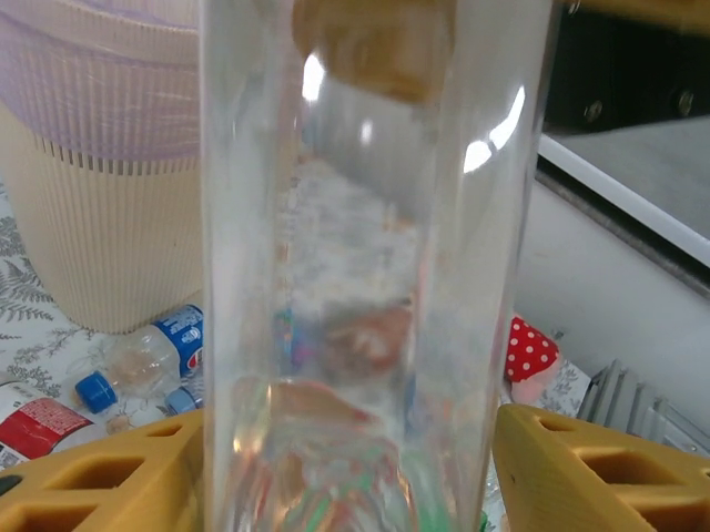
> Can you estimate how far pixel column 186, row 289 is from pixel column 77, row 419 in inches? Tell me briefly.
The 3D distance between pixel column 77, row 419 and pixel column 186, row 289 comes to 6.1 inches.
> I'd like the distance from the camera to pixel column 60, row 262. Use inches. Tell me briefly.
Pixel column 60, row 262 is at a depth of 13.8 inches.
> Tell me the distance between pixel column 178, row 91 and pixel column 190, row 100. Use inches. Tell me briefly.
The real-world distance between pixel column 178, row 91 and pixel column 190, row 100 is approximately 0.4 inches.
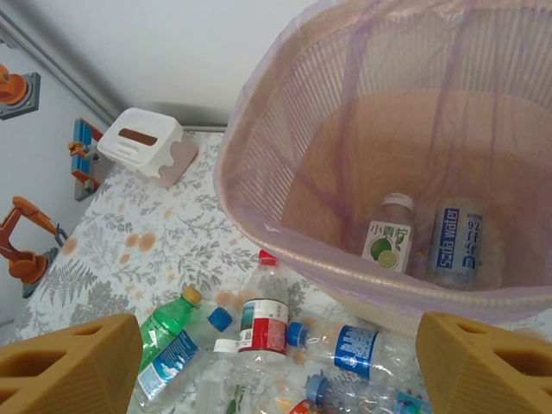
> Can you estimate how far pixel column 496, row 373 is from pixel column 504, row 53 in inches? Tell me briefly.
The 3D distance between pixel column 504, row 53 and pixel column 496, row 373 comes to 12.0 inches.
> I'd like the distance from the camera to pixel column 504, row 53. Use inches. Tell me briefly.
Pixel column 504, row 53 is at a depth of 11.0 inches.
> Tell me the distance between pixel column 123, row 160 and pixel column 9, row 191. Use inches. Tell me briefly.
The real-world distance between pixel column 123, row 160 and pixel column 9, row 191 is approximately 10.5 inches.
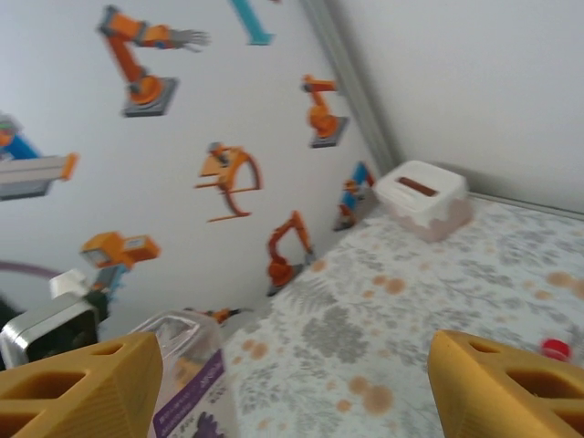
> Can you estimate how far pixel column 191, row 174 is from pixel column 278, row 55 in inches? Tell me briefly.
The 3D distance between pixel column 278, row 55 and pixel column 191, row 174 comes to 12.8 inches.
> I'd like the distance from the camera to pixel column 149, row 411. Use inches. Tell me briefly.
Pixel column 149, row 411 is at a depth of 3.5 inches.
> Tell me the distance between pixel column 416, row 273 and pixel column 384, row 131. Use inches. Tell me briefly.
The real-world distance between pixel column 416, row 273 and pixel column 384, row 131 is approximately 17.2 inches.
